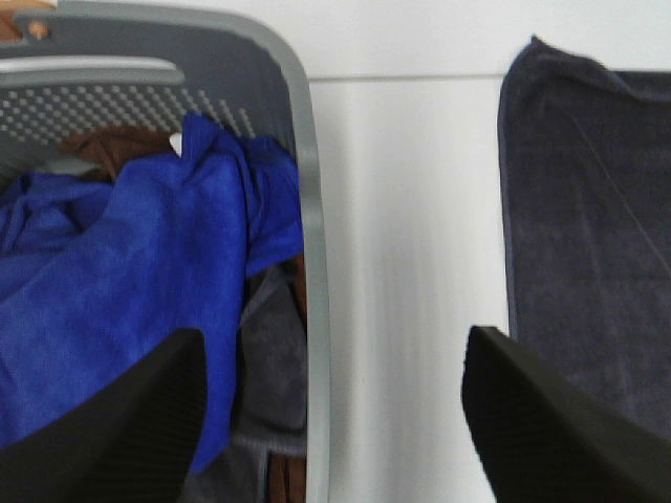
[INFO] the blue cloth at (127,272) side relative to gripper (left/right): Left.
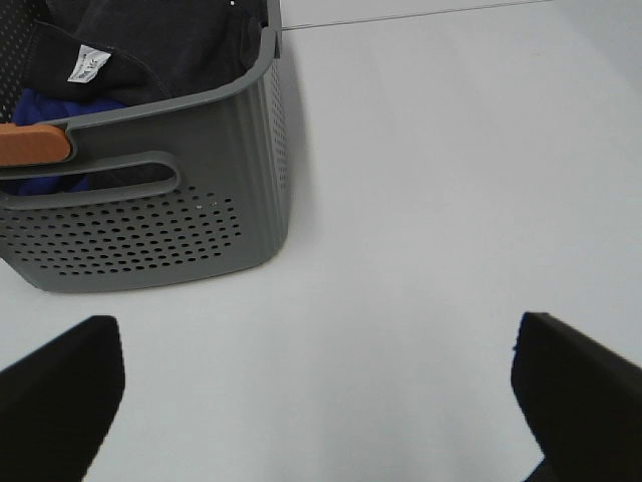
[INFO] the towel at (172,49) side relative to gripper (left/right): Left.
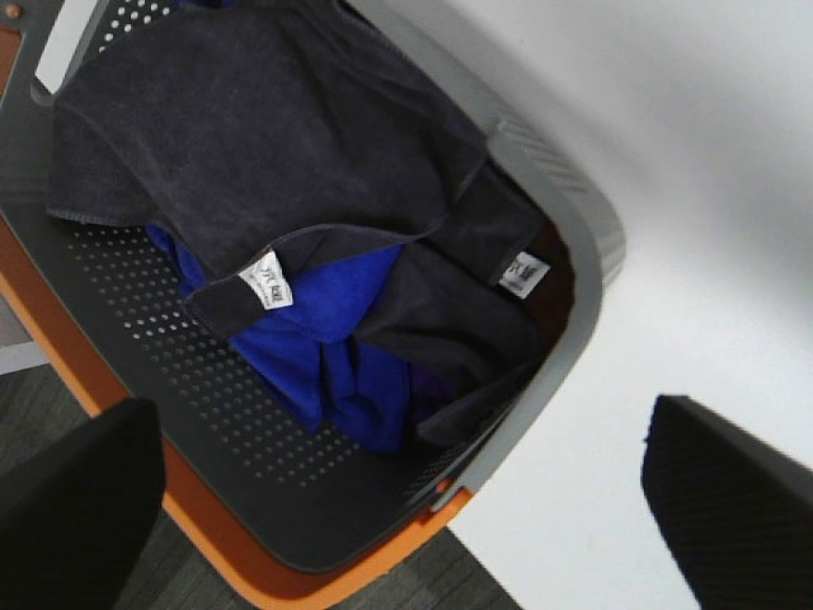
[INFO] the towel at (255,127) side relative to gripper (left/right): Left.
